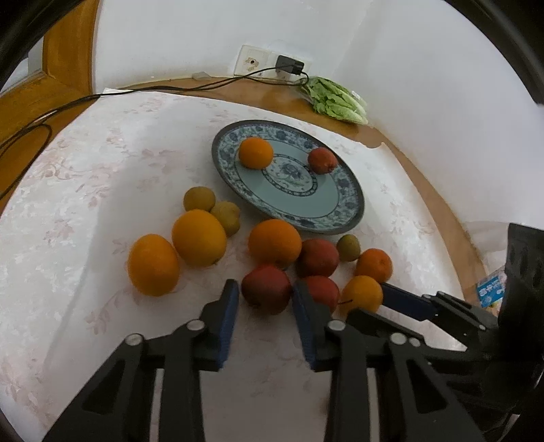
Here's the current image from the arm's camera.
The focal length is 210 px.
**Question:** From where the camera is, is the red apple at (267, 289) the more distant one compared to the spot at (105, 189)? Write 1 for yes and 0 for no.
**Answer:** 0

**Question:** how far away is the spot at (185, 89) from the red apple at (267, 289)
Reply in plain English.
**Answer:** The spot at (185, 89) lies at a distance from the red apple at (267, 289) of about 374 mm.

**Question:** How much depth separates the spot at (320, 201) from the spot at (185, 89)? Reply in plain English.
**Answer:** In this image, the spot at (185, 89) is behind the spot at (320, 201) by roughly 86 mm.

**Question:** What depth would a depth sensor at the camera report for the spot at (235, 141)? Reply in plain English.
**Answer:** Seen from the camera, the spot at (235, 141) lies at a depth of 216 mm.

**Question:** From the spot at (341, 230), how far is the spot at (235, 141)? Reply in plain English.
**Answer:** Straight-line distance, the spot at (341, 230) to the spot at (235, 141): 147 mm.

